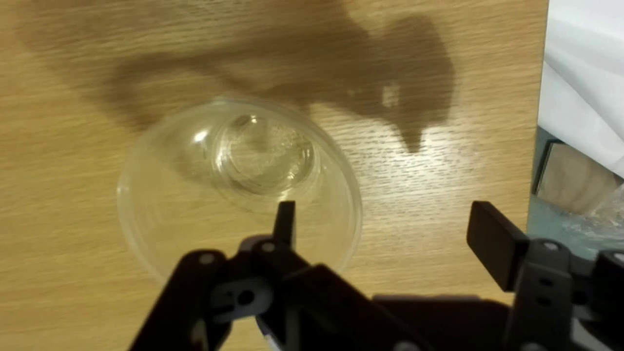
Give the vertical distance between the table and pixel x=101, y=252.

Its height is 0 cm.

